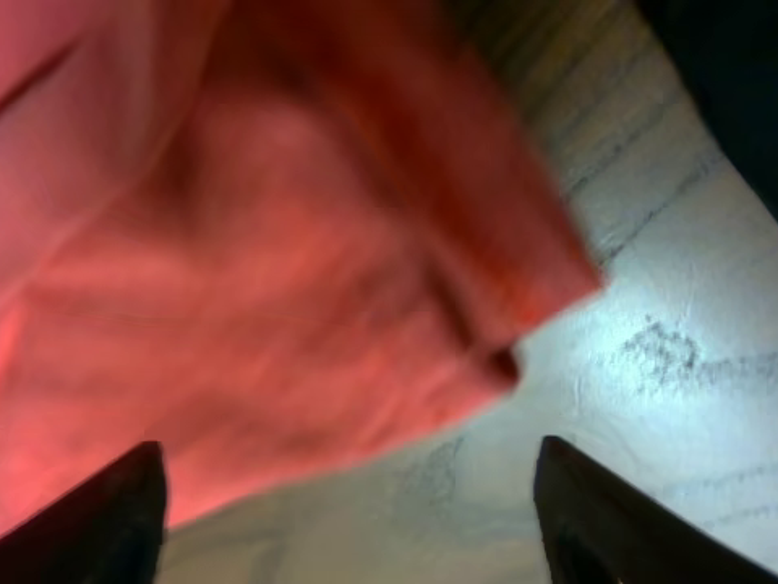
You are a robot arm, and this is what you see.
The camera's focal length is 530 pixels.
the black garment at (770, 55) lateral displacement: 0.067 m right
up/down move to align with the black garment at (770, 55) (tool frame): 0.070 m up
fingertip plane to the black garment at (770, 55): 0.019 m
